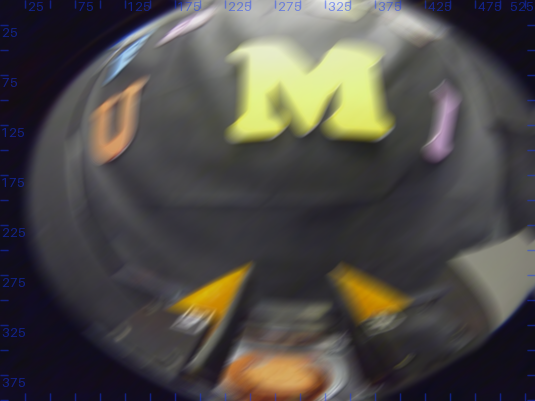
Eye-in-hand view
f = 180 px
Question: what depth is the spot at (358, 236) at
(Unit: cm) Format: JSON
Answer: {"estimate_cm": 41.2}

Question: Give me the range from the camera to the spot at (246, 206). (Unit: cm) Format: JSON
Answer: {"estimate_cm": 42.0}

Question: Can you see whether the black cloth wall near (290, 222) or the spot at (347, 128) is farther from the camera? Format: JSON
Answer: {"estimate": "black cloth wall near (290, 222)"}

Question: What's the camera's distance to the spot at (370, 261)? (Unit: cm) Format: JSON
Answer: {"estimate_cm": 42.3}

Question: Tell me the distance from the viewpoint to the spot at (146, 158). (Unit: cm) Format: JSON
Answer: {"estimate_cm": 40.5}

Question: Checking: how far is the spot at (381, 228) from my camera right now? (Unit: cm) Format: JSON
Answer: {"estimate_cm": 39.9}

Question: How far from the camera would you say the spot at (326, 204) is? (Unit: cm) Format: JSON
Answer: {"estimate_cm": 39.5}

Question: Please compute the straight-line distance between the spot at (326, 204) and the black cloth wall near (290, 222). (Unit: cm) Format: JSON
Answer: {"estimate_cm": 10.0}

